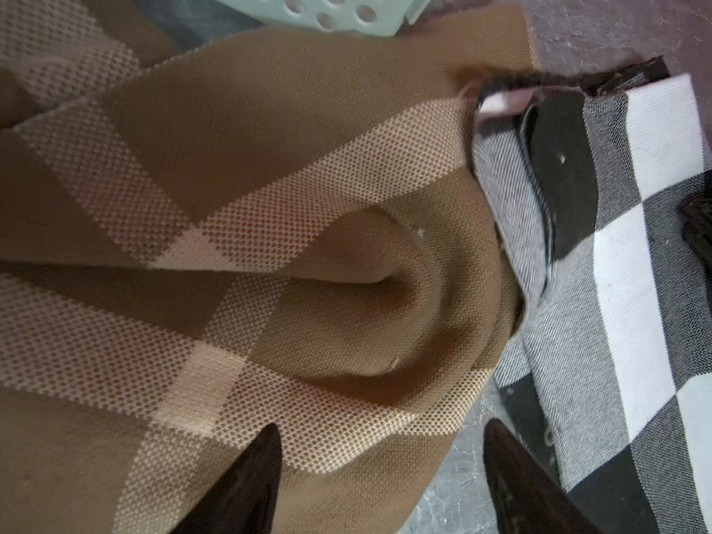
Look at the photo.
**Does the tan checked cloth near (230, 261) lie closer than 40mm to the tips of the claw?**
Nope.

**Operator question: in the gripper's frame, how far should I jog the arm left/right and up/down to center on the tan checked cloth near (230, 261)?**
61mm to the left; 36mm up.

